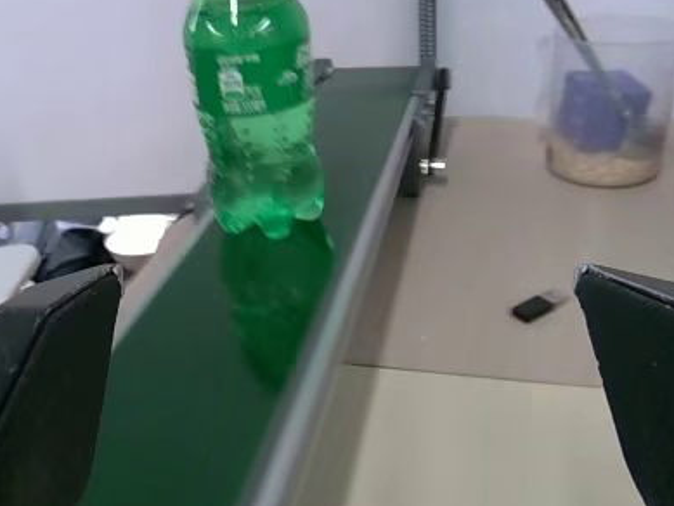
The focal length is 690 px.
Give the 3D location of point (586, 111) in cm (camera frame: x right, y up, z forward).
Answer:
(18.9, 10.7, 53.1)

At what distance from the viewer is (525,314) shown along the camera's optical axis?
0.400 metres

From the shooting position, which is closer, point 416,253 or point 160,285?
point 160,285

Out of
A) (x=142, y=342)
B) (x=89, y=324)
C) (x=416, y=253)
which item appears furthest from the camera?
(x=416, y=253)

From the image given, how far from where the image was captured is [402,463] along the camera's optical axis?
31.4cm

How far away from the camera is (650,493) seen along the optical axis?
8.8cm

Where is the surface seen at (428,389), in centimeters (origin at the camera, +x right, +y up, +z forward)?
(4.7, -7.0, 35.7)

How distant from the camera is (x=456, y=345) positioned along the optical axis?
386mm

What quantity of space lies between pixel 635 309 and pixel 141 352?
22.8cm

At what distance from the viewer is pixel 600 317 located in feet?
0.331

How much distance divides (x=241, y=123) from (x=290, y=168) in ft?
0.117

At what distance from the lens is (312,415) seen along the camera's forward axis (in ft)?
0.827

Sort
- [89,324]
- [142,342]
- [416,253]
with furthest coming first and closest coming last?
[416,253] → [142,342] → [89,324]

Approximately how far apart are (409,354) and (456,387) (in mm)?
35

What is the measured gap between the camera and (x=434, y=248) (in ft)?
1.587

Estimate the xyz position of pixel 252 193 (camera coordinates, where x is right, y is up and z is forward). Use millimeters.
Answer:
(-45, 32, 361)

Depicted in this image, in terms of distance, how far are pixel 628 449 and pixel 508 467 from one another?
0.228 meters

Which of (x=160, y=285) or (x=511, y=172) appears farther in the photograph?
(x=511, y=172)

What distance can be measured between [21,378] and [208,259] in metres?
0.285

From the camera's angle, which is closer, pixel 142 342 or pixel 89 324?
pixel 89 324

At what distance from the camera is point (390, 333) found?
399mm

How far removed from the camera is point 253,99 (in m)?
0.335

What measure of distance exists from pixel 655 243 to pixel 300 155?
0.256m
